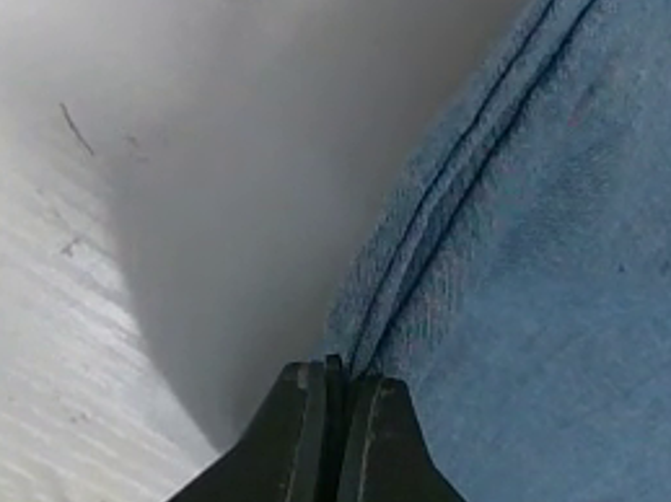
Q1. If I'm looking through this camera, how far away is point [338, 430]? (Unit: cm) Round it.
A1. 12

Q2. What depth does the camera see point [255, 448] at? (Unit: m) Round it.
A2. 0.11

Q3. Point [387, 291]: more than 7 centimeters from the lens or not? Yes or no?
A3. Yes.

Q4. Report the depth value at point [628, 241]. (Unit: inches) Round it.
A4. 8

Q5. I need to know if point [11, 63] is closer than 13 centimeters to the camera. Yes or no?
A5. No.

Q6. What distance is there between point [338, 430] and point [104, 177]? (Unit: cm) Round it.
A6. 9

